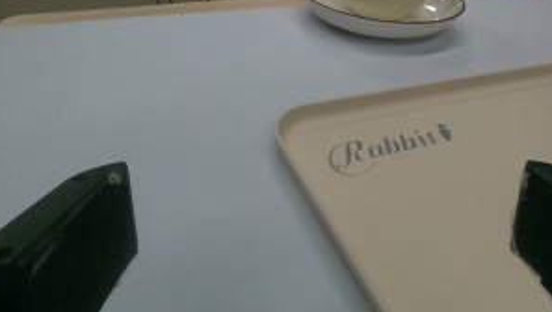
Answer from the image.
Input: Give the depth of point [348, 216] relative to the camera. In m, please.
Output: 0.22 m.
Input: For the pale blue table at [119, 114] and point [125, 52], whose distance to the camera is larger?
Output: Point [125, 52] is further.
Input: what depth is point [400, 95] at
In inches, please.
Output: Somewhere near 12 in.
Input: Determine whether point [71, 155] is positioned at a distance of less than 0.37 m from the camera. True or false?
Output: True
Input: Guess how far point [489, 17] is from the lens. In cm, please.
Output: Depth: 49 cm.
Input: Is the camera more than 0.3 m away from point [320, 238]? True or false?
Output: False
